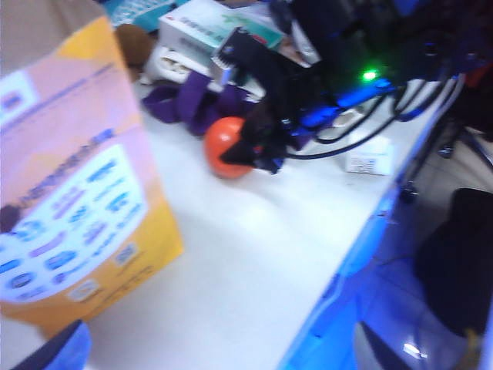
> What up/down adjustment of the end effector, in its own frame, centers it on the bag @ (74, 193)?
Down 3.1 cm.
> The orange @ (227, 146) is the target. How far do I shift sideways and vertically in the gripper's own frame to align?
Left 2.4 cm, down 8.2 cm.
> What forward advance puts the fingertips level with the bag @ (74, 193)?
12.3 cm.
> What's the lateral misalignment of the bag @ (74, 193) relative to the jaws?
Left 10.3 cm.
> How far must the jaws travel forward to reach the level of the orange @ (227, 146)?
32.3 cm.
